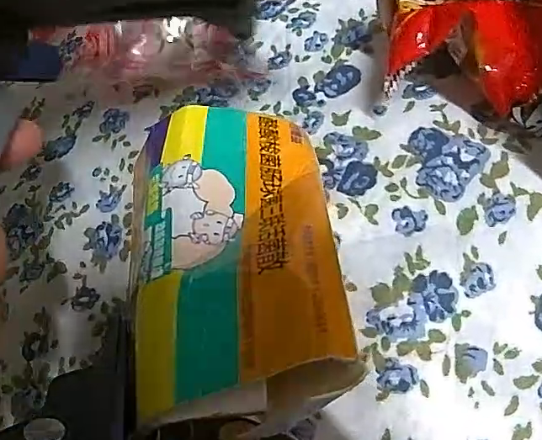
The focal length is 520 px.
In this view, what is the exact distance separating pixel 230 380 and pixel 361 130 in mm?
109

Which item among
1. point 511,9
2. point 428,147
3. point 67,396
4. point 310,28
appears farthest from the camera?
point 310,28

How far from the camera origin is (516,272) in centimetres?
13.2

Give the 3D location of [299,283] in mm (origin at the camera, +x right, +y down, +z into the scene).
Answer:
(5, 11, 93)

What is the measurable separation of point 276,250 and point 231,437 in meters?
0.035

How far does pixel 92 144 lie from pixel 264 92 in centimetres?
7.6

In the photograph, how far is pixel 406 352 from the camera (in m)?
0.131

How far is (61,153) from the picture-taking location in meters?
0.210

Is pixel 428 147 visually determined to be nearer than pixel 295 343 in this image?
No

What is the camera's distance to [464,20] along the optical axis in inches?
5.36

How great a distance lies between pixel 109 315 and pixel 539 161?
0.146 meters

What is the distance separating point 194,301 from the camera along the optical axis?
0.091 m

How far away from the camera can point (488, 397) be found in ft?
0.391

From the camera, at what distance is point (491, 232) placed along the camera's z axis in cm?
13.9

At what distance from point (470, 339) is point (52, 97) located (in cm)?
21.2

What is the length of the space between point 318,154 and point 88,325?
0.312ft

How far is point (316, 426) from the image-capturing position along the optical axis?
0.129 metres

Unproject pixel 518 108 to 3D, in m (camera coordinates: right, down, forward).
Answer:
(0.076, -0.032, 0.142)

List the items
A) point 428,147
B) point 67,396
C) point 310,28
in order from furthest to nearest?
1. point 310,28
2. point 428,147
3. point 67,396

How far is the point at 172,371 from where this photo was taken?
0.280ft

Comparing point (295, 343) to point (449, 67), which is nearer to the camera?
point (295, 343)

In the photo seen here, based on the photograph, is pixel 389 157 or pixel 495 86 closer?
pixel 495 86

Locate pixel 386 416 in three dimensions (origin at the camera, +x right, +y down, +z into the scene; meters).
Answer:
(0.032, 0.049, 0.125)
